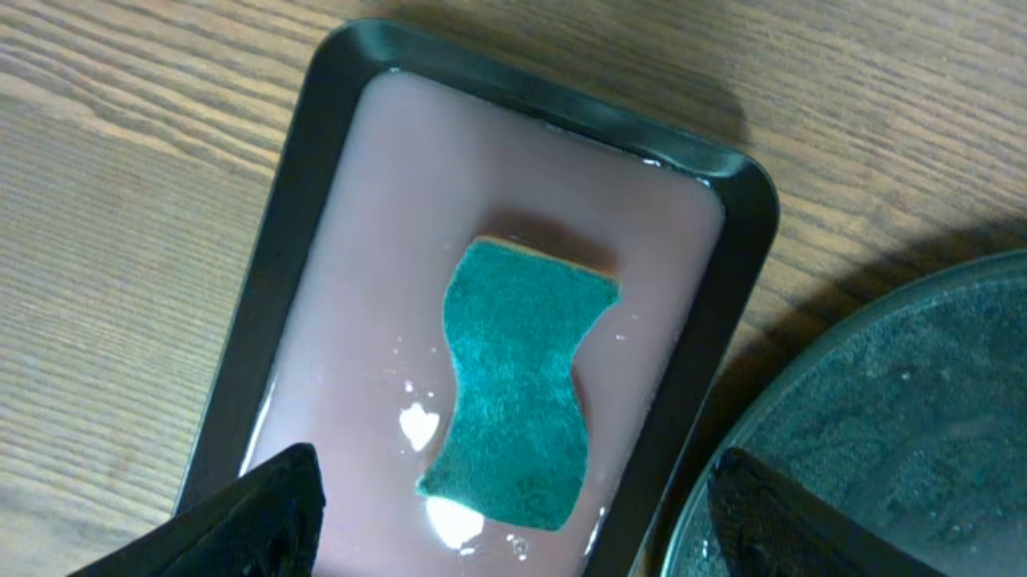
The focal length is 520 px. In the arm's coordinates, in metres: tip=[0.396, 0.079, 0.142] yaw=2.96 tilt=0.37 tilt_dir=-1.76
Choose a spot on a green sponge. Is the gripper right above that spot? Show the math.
Green sponge: pixel (525, 305)
Where the gripper would land: (514, 347)
Offset right in the picture ≈ 0.004 m
Offset up in the picture ≈ 0.018 m
Picture right, in the arm's axes = (cos(yaw), sin(yaw)) = (cos(2.96), sin(2.96)) = (-0.984, 0.181)
Picture up, in the arm's axes = (-sin(yaw), cos(yaw)) = (-0.181, -0.984)
Move = offset right · picture right + offset up · picture up = 0.004 · (-0.984, 0.181) + 0.018 · (-0.181, -0.984) = (-0.007, -0.017) m
Target = tip + move = (0.396, 0.079) + (-0.007, -0.017) = (0.389, 0.062) m
Distance to move = √((-0.007)² + (-0.017)²) = 0.018 m
Lined up (within 0.02 m)? 0.018 < 0.02, so yes
